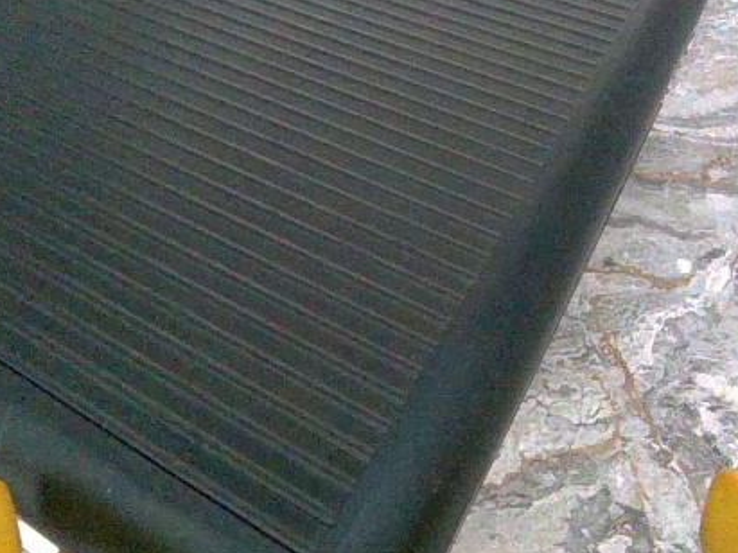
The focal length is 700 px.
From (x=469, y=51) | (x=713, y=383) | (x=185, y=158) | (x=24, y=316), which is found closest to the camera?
(x=24, y=316)

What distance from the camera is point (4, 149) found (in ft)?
0.43

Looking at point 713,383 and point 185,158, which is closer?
point 185,158

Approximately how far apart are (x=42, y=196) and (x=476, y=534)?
0.11 m

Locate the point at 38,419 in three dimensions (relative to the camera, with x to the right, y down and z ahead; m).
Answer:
(-0.048, 0.021, 0.102)

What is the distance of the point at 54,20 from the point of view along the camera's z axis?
0.510ft

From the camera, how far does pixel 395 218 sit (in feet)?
0.41

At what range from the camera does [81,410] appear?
0.335ft

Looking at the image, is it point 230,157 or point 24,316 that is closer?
point 24,316

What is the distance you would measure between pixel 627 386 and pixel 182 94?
0.13 meters

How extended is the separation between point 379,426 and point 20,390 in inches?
2.12

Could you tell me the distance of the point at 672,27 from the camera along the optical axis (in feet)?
0.53

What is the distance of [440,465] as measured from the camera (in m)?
0.10

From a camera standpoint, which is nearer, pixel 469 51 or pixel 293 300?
pixel 293 300

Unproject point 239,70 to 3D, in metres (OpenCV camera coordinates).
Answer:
(-0.027, -0.044, 0.146)

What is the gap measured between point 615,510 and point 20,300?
13.0 centimetres

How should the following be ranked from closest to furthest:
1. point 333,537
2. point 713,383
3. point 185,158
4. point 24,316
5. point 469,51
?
point 333,537 → point 24,316 → point 185,158 → point 469,51 → point 713,383

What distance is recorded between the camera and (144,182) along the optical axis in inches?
5.04

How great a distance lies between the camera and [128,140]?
134mm

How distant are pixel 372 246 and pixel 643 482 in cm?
9.2

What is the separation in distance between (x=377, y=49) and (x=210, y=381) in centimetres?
8.5

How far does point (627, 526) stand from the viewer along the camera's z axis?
15.8 centimetres

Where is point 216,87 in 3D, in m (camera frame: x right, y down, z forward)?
(-0.032, -0.039, 0.144)
